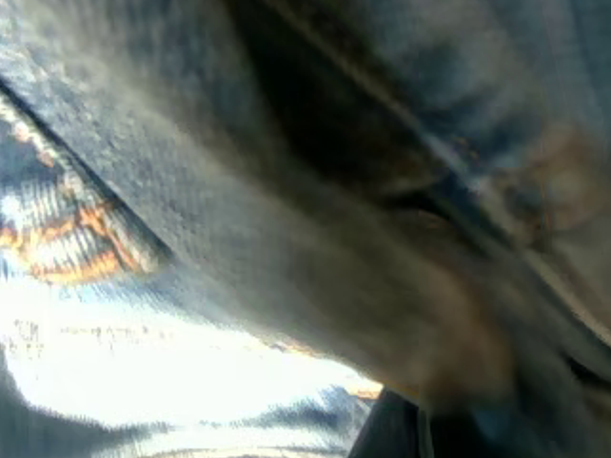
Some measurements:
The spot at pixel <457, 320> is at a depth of 10.1 cm.
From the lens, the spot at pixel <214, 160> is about 11.0 cm away.
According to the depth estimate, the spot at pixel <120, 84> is 10.9 cm from the camera.
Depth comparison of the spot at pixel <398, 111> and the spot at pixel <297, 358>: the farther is the spot at pixel <297, 358>.
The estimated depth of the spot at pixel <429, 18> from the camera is 9.3 cm.
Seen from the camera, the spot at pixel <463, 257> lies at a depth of 10.3 cm.
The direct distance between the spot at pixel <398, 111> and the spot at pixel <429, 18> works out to 1.6 cm.
